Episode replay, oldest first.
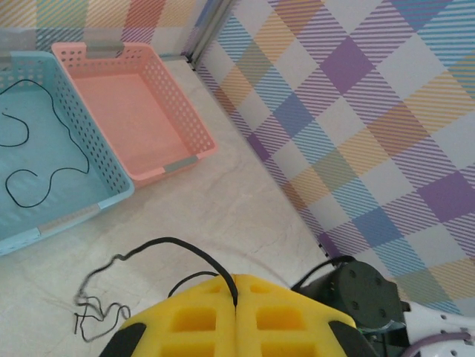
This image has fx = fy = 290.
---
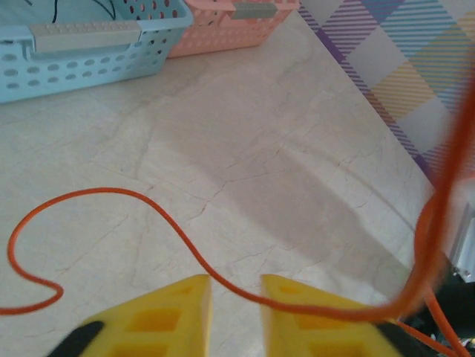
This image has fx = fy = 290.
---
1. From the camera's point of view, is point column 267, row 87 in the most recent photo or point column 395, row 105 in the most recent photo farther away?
I think point column 395, row 105 in the most recent photo.
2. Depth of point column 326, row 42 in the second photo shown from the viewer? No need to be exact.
Its depth is about 65 centimeters.
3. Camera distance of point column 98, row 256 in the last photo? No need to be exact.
About 23 centimeters.
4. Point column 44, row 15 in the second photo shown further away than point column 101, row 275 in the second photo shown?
yep
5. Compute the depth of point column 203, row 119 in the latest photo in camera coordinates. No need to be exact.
I'd say 34 centimeters.
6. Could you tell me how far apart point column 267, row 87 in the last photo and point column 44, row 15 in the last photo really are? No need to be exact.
My estimate is 28 centimeters.
